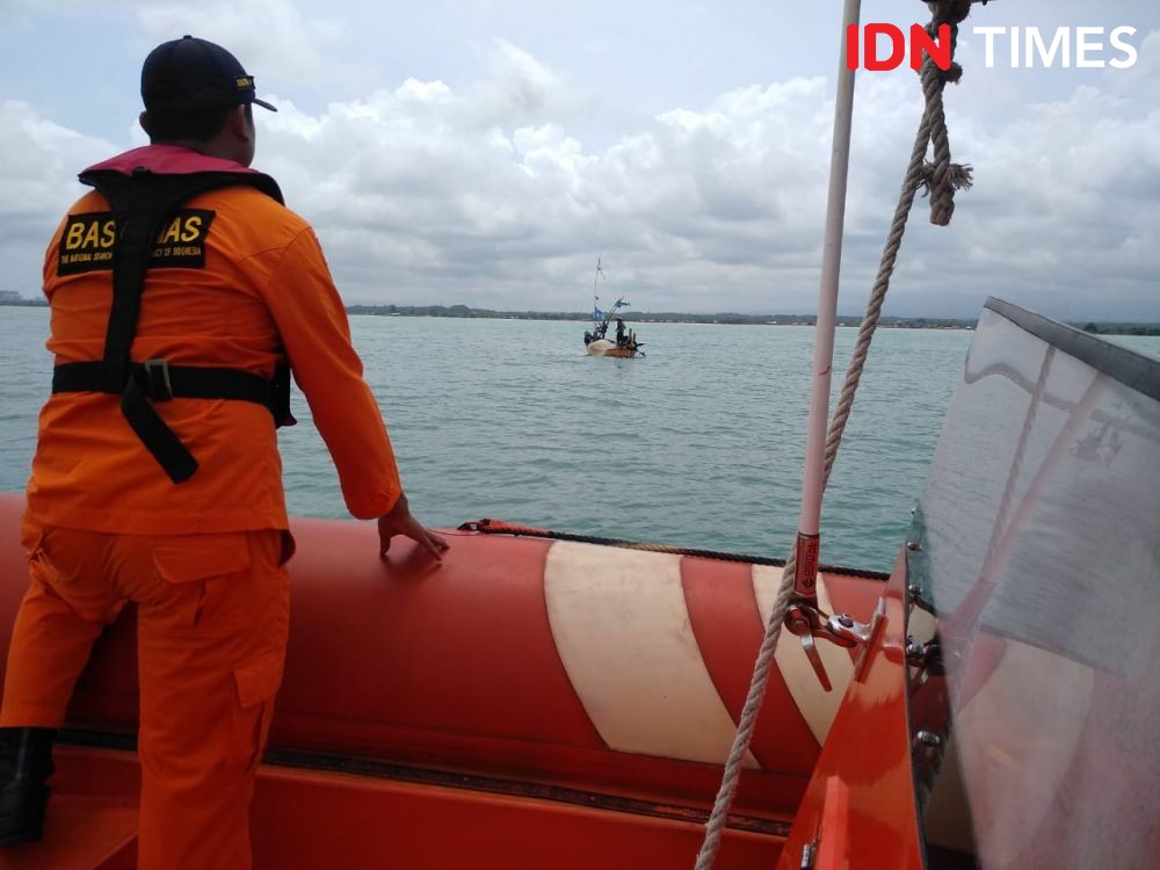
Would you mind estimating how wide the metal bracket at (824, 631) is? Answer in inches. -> 3.6 inches
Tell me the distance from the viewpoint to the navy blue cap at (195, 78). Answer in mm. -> 1925 millimeters
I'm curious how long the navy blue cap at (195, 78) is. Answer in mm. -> 260 millimeters
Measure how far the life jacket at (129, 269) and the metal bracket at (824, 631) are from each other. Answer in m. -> 1.348 meters
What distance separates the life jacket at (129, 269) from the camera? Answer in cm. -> 182.5 centimeters
